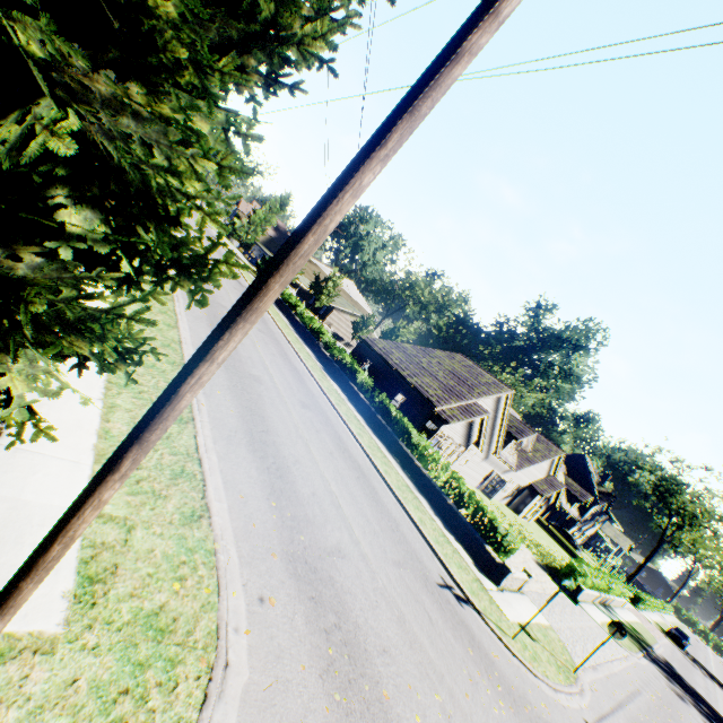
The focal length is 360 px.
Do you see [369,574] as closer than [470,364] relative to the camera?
Yes

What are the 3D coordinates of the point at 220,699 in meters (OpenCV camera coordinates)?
(-1.61, 3.88, 4.15)

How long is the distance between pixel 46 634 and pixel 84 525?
1654 millimetres

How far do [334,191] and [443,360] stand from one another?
88.0ft

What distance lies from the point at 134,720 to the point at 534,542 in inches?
1296

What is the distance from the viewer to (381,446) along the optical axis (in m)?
19.1

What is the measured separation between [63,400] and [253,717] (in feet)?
17.9

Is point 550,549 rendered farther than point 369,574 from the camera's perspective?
Yes

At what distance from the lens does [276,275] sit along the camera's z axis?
263 cm

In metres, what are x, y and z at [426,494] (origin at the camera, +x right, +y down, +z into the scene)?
(3.13, 6.39, 17.41)

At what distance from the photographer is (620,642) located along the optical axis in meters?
21.5

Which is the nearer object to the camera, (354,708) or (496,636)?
(354,708)

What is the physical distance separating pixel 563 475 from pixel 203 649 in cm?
5524

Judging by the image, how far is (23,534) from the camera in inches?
159

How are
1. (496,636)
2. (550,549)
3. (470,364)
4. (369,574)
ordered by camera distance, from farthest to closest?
(550,549), (470,364), (496,636), (369,574)

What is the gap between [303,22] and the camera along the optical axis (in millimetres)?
4043

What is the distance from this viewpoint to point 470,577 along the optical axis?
41.5 ft

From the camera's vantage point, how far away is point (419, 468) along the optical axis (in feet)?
59.9

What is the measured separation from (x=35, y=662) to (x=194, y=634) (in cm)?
162

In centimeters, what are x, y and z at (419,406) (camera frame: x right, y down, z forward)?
(385, 295, 2391)

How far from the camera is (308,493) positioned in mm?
9648

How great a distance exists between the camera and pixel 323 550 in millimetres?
7984

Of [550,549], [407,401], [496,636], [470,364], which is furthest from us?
[550,549]
